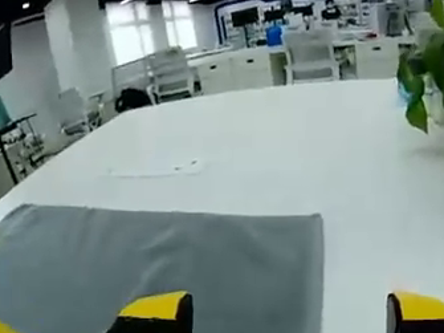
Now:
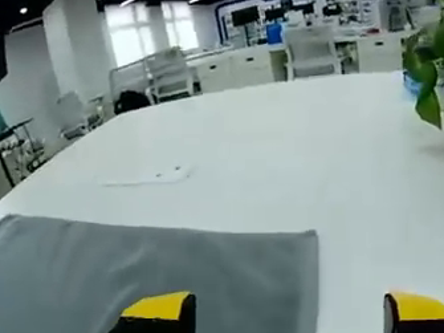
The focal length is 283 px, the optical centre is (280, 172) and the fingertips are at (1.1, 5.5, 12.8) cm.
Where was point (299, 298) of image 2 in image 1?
[306, 275]
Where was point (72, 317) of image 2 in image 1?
[94, 300]
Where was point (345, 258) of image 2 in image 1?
[344, 238]
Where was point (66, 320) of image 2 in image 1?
[88, 303]
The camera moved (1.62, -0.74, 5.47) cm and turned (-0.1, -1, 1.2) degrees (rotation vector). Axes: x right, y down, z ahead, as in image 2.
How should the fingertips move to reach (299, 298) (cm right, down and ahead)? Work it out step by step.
In image 1: (306, 275)
Lens distortion: too large to triangulate
Depth ~ 19.9 cm
Right of the camera ~ 1.4 cm
Down from the camera ~ 9.6 cm
Offset = (right, down, depth) - fingertips = (1.4, 9.6, 19.9) - (1.1, 5.5, 12.8) = (0.3, 4.1, 7.1) cm
If I closed now, would that point be between the fingertips? no
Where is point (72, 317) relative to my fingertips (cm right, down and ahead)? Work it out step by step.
In image 1: (94, 300)
Lens distortion: too large to triangulate
Depth ~ 19.4 cm
Right of the camera ~ -20.6 cm
Down from the camera ~ 14.5 cm
Offset = (right, down, depth) - fingertips = (-20.6, 14.5, 19.4) - (1.1, 5.5, 12.8) = (-21.7, 9.0, 6.6) cm
If I closed now, would that point be between the fingertips? no
